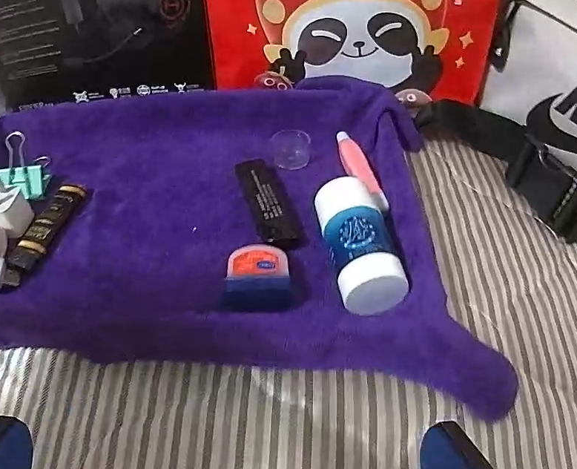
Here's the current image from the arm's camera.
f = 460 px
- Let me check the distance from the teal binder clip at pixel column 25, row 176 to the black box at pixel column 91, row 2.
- about 15.6 centimetres
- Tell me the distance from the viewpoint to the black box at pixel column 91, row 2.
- about 31.9 centimetres
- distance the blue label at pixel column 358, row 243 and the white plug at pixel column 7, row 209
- about 22.9 centimetres
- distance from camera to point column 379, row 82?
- about 35.9 centimetres
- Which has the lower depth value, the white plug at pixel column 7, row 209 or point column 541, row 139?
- the white plug at pixel column 7, row 209
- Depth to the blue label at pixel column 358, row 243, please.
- about 23.5 centimetres
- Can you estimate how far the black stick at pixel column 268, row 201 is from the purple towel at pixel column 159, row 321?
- about 11.6 centimetres
